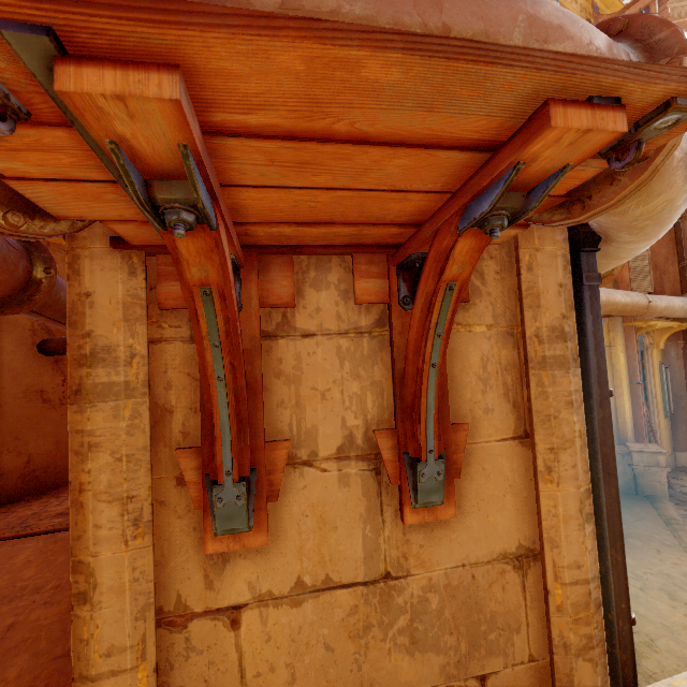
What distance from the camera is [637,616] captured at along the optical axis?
13.0 ft

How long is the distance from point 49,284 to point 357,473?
9.79ft

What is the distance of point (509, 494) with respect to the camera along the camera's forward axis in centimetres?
207

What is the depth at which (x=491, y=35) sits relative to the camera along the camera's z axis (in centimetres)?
90

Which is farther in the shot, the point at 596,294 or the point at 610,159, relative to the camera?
the point at 596,294

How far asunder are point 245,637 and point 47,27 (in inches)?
93.2

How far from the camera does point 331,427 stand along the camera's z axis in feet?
6.26

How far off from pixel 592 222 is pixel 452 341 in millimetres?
1060

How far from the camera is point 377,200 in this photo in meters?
1.32

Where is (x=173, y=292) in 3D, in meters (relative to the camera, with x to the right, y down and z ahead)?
(-0.88, -0.26, 1.78)

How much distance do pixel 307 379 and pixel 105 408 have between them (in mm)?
972

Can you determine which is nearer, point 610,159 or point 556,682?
point 610,159

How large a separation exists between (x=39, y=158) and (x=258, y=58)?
28.7 inches

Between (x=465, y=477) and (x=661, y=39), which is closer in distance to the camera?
(x=661, y=39)

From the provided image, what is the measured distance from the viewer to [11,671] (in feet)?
12.2

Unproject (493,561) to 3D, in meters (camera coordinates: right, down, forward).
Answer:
(0.88, 1.29, 2.02)

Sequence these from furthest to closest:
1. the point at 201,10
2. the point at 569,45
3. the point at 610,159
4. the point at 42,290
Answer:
1. the point at 42,290
2. the point at 610,159
3. the point at 569,45
4. the point at 201,10

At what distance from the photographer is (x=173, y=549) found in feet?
5.69

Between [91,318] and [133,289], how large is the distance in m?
0.23

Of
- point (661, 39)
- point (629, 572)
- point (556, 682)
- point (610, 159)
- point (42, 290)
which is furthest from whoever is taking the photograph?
point (629, 572)

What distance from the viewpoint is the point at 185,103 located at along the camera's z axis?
27.8 inches

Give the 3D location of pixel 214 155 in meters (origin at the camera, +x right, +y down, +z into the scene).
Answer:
(-0.37, -0.54, 0.98)

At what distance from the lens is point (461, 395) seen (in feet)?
6.73
